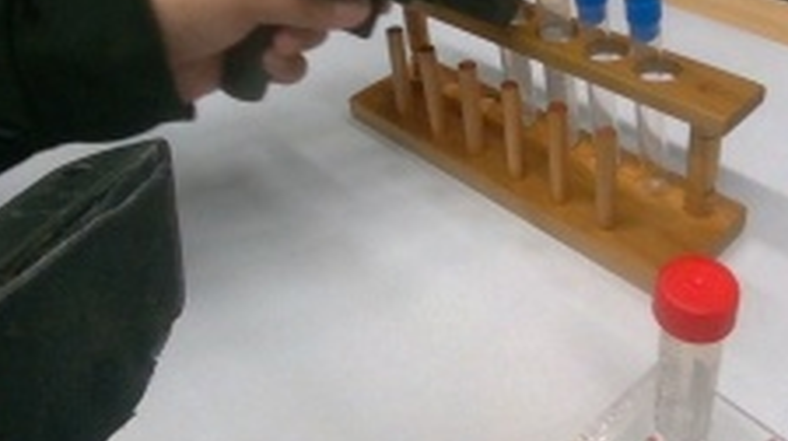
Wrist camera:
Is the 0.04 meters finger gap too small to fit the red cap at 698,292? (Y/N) N
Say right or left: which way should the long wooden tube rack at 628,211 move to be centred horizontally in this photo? left
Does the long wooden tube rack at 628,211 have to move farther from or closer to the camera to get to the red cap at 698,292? closer
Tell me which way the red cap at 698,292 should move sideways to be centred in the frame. left
